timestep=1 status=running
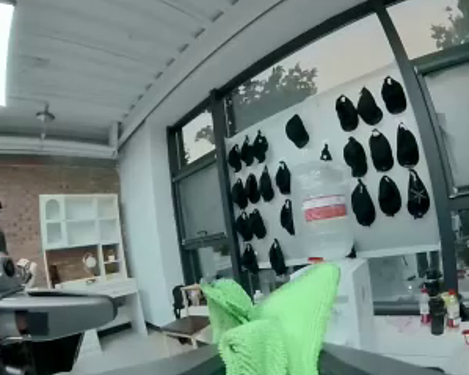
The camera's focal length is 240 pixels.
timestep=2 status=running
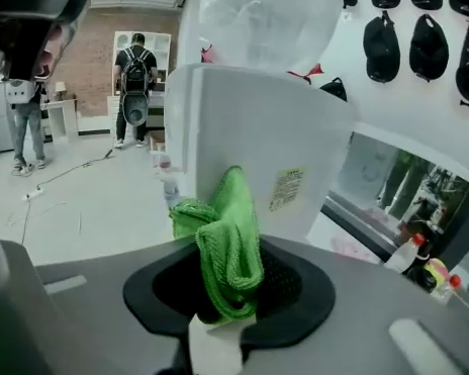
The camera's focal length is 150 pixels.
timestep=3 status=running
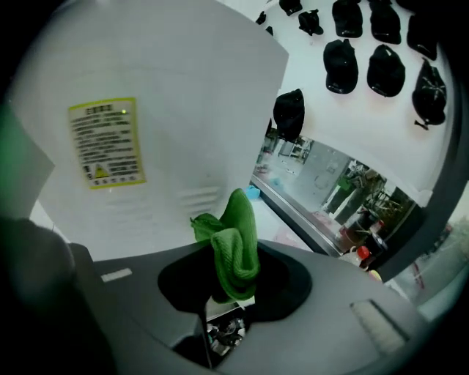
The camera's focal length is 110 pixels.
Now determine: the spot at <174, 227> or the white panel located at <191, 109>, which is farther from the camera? the spot at <174, 227>
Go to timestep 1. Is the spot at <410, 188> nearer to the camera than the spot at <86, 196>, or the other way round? the spot at <410, 188>
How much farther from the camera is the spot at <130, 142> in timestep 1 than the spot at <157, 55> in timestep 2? 1.51 m
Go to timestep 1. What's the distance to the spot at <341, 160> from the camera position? roughly 1.53 m
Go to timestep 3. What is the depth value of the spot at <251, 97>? roughly 0.09 m
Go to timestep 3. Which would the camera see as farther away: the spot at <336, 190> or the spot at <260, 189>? the spot at <260, 189>
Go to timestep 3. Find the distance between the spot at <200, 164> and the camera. roughly 0.10 m
